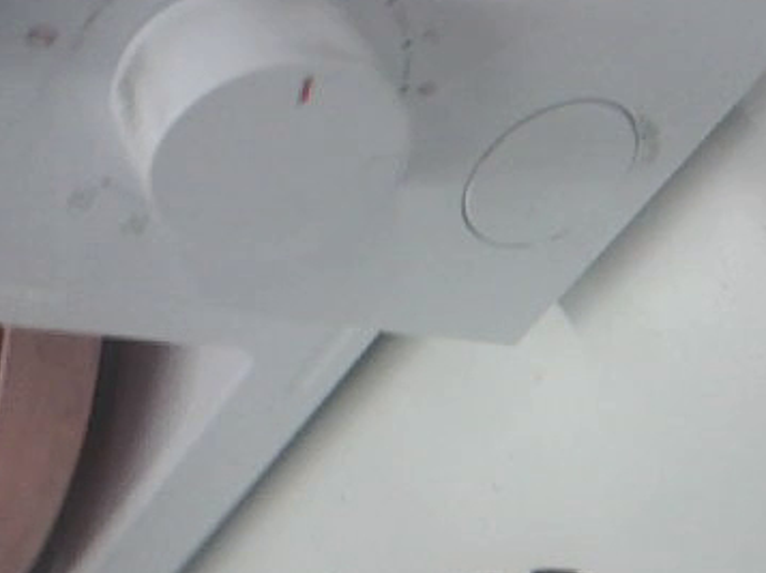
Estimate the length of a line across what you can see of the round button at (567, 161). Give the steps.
Actual span ≈ 3.2 cm
Edge pixels: (475, 231), (628, 116)
Span in pixels = √((628 - 475)² + (231 - 116)²) = 191 px
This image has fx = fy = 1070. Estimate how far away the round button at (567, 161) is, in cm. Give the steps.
Distance from the camera = focal length · actual span / span in pixels = 1070 · 3.2 / 191 = 17.9 cm
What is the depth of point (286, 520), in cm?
30.2
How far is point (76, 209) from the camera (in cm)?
15.3
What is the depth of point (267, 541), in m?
0.306
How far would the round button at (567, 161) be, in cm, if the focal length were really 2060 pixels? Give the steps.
Distance from the camera = focal length · actual span / span in pixels = 2060 · 3.2 / 191 = 34.5 cm
